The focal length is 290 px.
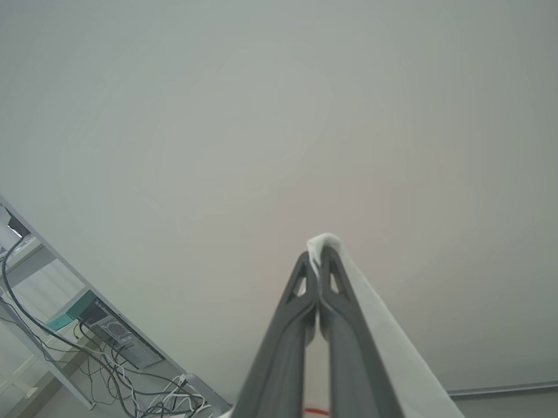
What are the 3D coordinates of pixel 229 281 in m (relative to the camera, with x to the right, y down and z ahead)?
(-0.090, 0.134, 0.539)

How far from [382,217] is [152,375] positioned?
4.036 feet

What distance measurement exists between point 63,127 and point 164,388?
1.05 meters

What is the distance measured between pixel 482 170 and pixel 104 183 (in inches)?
20.93

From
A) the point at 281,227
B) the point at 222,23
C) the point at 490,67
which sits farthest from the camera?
the point at 281,227

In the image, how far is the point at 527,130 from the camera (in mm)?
266

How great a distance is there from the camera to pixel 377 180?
34.7 centimetres

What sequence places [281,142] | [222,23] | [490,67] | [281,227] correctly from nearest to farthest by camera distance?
1. [490,67]
2. [222,23]
3. [281,142]
4. [281,227]

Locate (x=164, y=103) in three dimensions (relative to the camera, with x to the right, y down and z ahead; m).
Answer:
(-0.142, -0.131, 0.370)

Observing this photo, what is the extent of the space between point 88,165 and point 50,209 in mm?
161

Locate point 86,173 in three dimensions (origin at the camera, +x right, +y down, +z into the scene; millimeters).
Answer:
(-297, -55, 473)

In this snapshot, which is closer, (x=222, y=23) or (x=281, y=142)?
(x=222, y=23)

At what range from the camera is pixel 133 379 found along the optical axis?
48.48 inches

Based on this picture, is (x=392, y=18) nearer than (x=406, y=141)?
Yes

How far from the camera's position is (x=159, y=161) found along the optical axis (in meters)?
0.42

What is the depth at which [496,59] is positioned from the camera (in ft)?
0.80

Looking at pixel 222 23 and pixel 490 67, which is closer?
pixel 490 67

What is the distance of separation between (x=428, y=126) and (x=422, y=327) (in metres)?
0.35

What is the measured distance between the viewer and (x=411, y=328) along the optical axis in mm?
472

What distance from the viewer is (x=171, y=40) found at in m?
0.33

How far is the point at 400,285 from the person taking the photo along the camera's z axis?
1.406 ft

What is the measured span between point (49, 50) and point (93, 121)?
0.09m

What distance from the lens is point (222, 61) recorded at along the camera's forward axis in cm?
32.1
